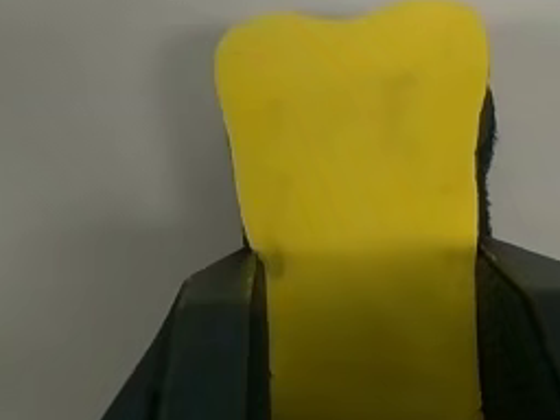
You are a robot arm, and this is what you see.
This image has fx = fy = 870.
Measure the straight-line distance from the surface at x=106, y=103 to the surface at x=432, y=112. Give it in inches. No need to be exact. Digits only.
2
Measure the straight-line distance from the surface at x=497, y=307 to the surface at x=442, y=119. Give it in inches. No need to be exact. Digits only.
1
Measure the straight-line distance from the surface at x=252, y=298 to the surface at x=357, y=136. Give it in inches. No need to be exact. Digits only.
1
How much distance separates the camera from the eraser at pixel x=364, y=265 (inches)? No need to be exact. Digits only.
4
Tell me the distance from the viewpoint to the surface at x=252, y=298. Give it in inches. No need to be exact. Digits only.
3
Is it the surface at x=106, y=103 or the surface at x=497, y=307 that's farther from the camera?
surface at x=106, y=103
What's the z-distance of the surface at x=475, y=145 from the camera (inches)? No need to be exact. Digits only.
4
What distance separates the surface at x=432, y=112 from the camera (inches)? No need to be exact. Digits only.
4
